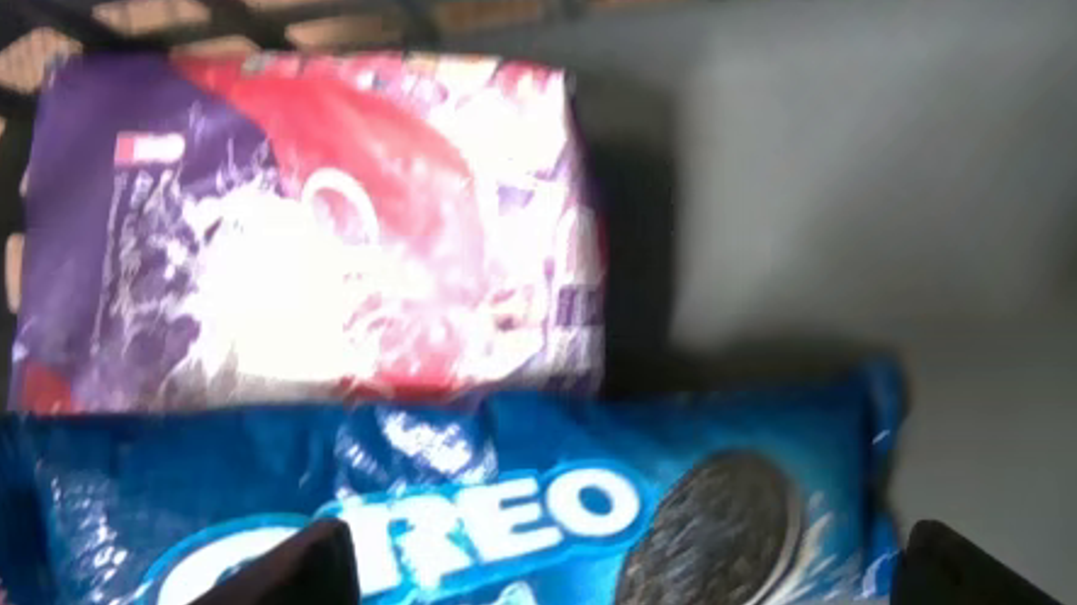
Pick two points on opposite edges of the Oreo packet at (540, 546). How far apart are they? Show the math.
Actual size ≈ 18.7 cm
Endpoints: (3, 579), (892, 526)
Apparent size = √((892 − 3)² + (579 − 526)²) = 891 px
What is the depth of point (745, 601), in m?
0.17
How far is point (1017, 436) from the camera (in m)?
0.20
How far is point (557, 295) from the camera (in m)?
0.16
